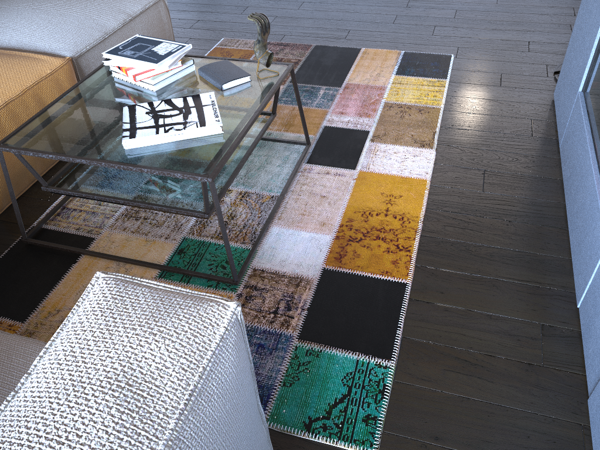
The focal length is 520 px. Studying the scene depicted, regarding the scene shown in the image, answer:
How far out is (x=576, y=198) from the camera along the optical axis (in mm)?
1759

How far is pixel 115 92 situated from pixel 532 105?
6.13 feet

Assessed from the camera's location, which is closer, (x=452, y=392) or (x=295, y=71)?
(x=452, y=392)

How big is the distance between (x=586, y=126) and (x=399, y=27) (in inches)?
69.0

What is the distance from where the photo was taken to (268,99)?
1781 mm

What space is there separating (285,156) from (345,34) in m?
1.37

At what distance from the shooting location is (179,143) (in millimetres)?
1599

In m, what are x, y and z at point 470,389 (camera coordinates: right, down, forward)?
(0.45, 0.43, 1.38)

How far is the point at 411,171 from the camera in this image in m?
2.10

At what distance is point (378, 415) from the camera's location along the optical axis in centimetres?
133

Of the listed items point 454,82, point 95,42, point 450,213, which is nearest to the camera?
point 450,213

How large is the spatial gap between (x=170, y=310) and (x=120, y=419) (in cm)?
18

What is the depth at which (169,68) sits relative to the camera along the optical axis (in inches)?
72.9

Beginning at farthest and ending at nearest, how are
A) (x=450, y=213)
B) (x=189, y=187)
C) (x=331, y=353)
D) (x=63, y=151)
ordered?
1. (x=450, y=213)
2. (x=189, y=187)
3. (x=63, y=151)
4. (x=331, y=353)

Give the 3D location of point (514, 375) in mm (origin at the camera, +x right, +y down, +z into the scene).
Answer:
(580, 397, 1403)

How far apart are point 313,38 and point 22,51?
1.62 m

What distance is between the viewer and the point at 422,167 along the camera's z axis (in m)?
2.12

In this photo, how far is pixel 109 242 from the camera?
1872 millimetres

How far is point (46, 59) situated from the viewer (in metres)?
2.23

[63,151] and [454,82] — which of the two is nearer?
[63,151]

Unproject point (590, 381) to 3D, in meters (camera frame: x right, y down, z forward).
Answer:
(0.75, 0.39, 1.33)

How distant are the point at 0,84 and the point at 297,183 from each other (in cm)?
123

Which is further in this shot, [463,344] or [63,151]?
[63,151]
